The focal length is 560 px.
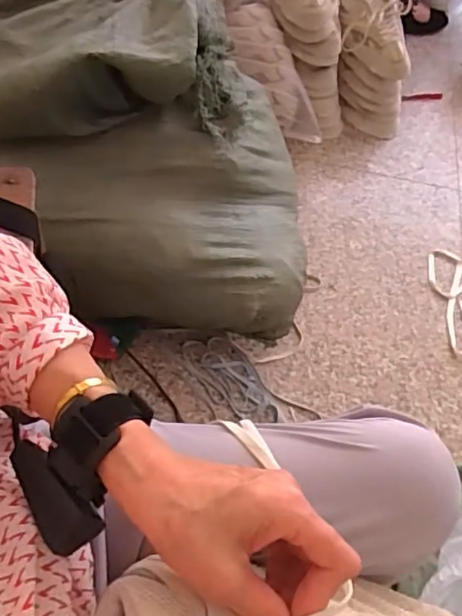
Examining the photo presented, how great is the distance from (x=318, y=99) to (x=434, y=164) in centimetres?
31.5

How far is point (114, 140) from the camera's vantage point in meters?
0.77

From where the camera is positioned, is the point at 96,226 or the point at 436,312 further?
the point at 436,312

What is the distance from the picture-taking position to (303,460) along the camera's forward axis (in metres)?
0.41

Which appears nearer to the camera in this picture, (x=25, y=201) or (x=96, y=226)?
(x=25, y=201)

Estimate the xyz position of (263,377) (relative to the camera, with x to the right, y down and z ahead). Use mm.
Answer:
(53, 118, 975)

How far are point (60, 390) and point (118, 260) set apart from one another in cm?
48.1

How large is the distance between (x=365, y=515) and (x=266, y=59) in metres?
0.97

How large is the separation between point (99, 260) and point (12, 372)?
47.4cm

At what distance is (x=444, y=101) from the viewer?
4.767 feet

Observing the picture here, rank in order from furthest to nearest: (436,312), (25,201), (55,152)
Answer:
1. (436,312)
2. (55,152)
3. (25,201)

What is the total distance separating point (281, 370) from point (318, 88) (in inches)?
25.53

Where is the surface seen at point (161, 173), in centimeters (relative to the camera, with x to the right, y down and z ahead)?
(-10.0, -19.3, 79.5)

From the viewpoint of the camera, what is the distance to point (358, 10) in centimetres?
118.4

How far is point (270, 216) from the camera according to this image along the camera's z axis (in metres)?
0.89

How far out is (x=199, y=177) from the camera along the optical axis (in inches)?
31.89

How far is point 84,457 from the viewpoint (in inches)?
12.49

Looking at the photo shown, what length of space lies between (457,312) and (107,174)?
27.65 inches

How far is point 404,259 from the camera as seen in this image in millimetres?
1152

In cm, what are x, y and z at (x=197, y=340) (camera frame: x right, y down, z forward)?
(-6.1, 5.5, 98.7)

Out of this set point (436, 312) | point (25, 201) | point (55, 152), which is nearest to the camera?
point (25, 201)

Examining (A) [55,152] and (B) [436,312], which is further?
(B) [436,312]

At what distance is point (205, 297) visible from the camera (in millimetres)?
841
